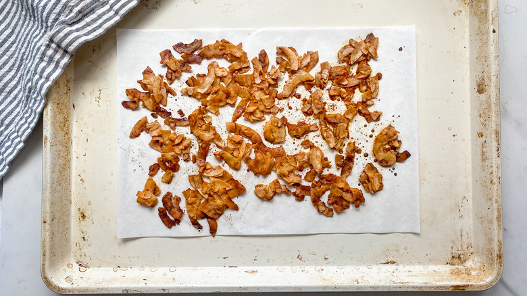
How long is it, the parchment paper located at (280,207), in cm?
30.5 centimetres
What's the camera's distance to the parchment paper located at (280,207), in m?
0.384 metres
